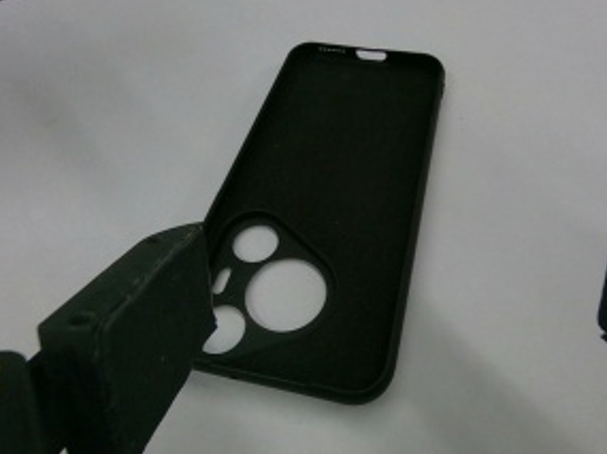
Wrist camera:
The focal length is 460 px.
Tell me how wide the black phone case is.
(a) 19.9 centimetres
(b) 12.8 centimetres
(c) 31.1 centimetres
(d) 8.2 centimetres
(d)

Depth reading at the black phone case?
(a) 4.4 centimetres
(b) 19.6 centimetres
(c) 2.1 centimetres
(d) 9.3 centimetres
(b)

